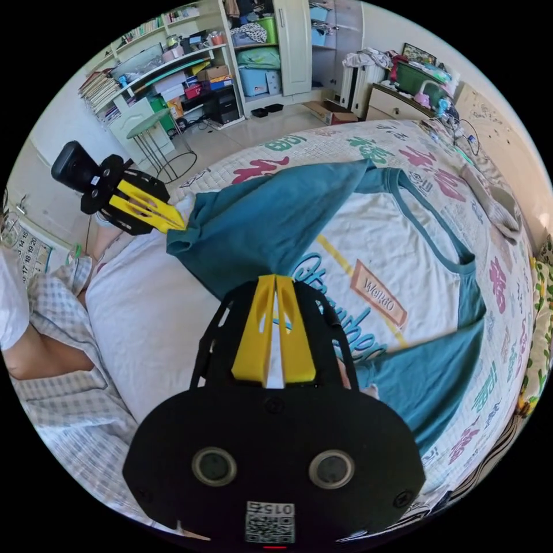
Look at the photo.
**Question:** Given the point at (152, 280) and the point at (193, 144), return the one closer to the camera. Answer in a sentence.
**Answer:** For the point at (152, 280) versus the point at (193, 144), closer to the camera is the point at (152, 280).

**Question:** Say whether the point at (178, 307) sits closer to the lens than the point at (400, 330) does.
**Answer:** No.

**Question:** What is the distance between the camera and the point at (249, 269)? Answer in a sentence.
**Answer:** Measured from the camera, the point at (249, 269) is 0.196 m away.

